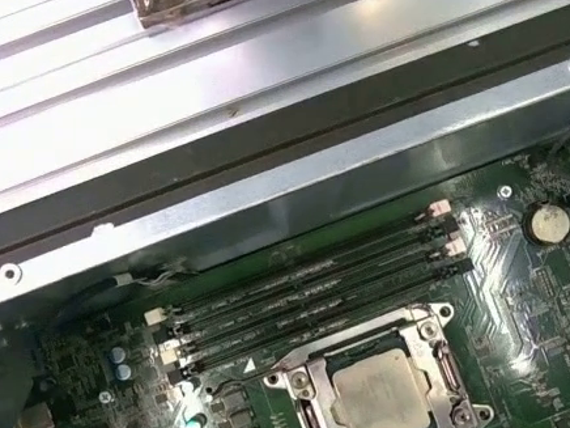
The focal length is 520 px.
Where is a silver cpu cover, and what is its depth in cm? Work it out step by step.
Pixel: (377, 389)
Endpoints: (303, 426), (455, 367)
Span in the image = √((455 - 303)² + (426 - 367)²) = 163 px
Actual span ≈ 8.1 cm
Depth = focal length × actual span / span in the image = 520 × 8.1 / 163 = 25.8 cm
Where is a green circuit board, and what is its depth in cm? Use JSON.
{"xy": [534, 304], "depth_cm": 26.7}
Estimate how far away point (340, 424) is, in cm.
25.5
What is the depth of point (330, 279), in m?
0.26
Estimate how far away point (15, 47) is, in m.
0.29
